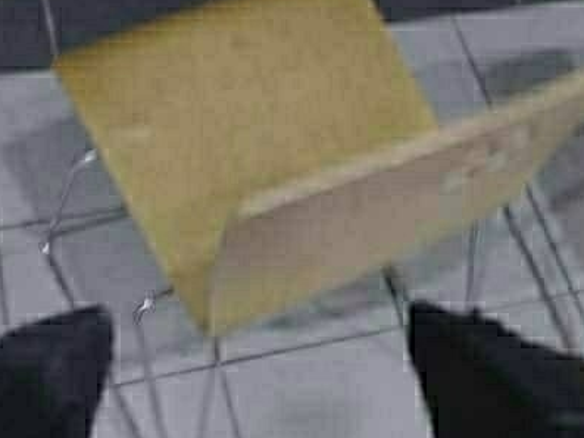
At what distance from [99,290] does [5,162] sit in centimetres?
25.9

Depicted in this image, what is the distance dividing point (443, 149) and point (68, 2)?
1.151 metres

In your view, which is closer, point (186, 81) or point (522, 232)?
point (186, 81)

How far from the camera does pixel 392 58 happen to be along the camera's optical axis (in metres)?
1.146

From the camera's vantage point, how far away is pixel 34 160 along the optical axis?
1.476m

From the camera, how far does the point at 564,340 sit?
142.7cm

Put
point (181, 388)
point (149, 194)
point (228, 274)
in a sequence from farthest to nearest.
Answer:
point (181, 388), point (149, 194), point (228, 274)

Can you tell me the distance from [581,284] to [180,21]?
74.6cm

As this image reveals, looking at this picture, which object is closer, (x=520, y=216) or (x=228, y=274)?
(x=228, y=274)

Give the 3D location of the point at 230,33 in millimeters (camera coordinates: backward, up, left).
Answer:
(-1120, 210, 70)

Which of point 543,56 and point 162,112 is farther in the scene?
point 543,56

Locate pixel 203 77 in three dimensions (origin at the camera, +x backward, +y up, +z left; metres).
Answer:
(-1.087, 0.156, 0.097)

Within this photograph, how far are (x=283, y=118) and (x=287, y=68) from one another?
6.6 centimetres

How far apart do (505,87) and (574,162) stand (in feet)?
0.587

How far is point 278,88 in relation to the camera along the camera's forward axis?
3.611 feet

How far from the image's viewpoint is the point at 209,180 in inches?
40.57

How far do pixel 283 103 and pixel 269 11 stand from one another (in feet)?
0.403

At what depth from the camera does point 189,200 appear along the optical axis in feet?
3.322

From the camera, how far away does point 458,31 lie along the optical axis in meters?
1.733

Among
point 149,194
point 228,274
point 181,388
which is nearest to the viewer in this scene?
point 228,274

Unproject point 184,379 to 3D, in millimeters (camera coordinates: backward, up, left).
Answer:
(-1326, -221, 148)

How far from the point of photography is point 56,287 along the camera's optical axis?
137.7 centimetres

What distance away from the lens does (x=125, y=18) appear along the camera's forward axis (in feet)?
5.382
